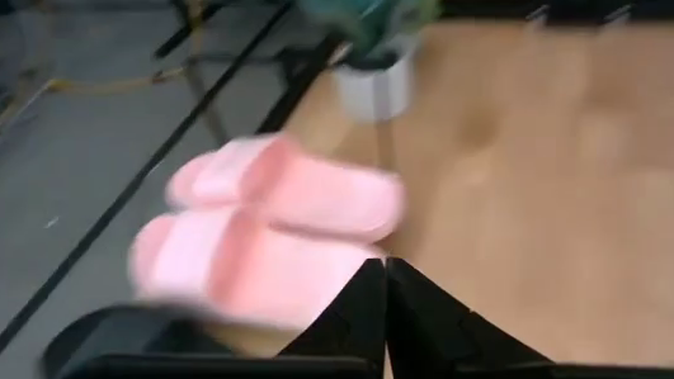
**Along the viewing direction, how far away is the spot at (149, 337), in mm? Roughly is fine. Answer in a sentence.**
The spot at (149, 337) lies at roughly 288 millimeters from the camera.

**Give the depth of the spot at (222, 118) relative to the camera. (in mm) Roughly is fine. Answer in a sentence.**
The range from the camera to the spot at (222, 118) is 2226 millimeters.

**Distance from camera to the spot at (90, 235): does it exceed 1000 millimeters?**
Yes.

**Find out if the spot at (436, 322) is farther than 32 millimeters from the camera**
Yes.

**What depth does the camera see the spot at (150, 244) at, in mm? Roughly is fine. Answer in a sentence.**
The camera sees the spot at (150, 244) at a depth of 373 millimeters.

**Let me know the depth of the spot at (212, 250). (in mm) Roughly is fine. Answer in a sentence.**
From the viewpoint of this photo, the spot at (212, 250) is 341 millimeters away.

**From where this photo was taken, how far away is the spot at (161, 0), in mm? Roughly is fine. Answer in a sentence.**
By my estimate, the spot at (161, 0) is 3553 millimeters from the camera.

